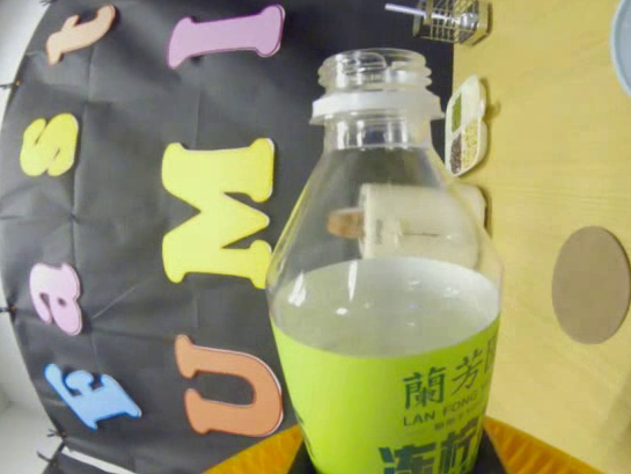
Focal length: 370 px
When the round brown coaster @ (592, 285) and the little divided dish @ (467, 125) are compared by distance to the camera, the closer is the round brown coaster.
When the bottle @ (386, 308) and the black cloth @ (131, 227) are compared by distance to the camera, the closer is the bottle.
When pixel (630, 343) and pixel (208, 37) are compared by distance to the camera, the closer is pixel (630, 343).
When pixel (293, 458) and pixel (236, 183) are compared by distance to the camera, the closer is pixel (293, 458).
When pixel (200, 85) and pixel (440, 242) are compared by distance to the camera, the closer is pixel (440, 242).
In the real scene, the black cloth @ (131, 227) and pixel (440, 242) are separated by 0.910 meters, point to point.
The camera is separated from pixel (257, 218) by 0.775 meters.
